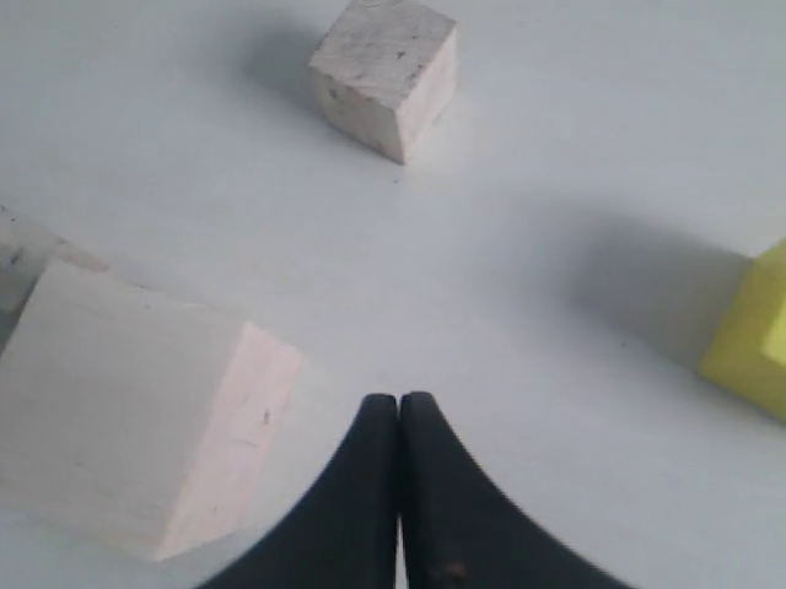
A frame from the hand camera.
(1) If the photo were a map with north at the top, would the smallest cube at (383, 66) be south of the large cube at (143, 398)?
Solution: no
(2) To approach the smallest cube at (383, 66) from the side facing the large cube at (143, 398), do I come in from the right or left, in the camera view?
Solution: left
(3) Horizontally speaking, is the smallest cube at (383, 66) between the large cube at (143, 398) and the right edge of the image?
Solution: yes
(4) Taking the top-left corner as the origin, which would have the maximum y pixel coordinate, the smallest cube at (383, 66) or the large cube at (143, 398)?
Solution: the large cube
